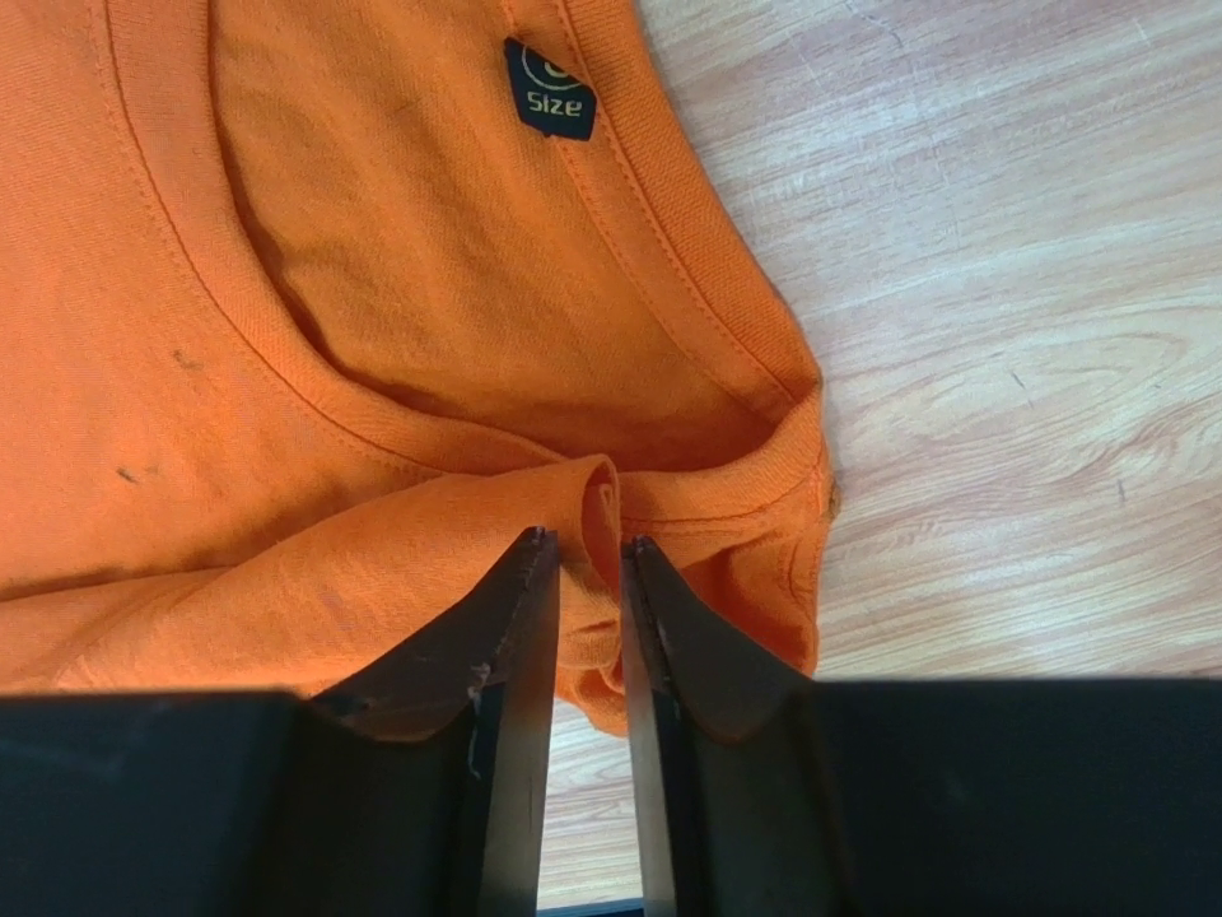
Query: Grasp planning: width of the size label?
Result: 1.1 centimetres.
Query: Length of the size label (longest side)?
Result: 1.7 centimetres.
Query: How far does the size label lie from the point of view of this shot?
Result: 14.1 centimetres.
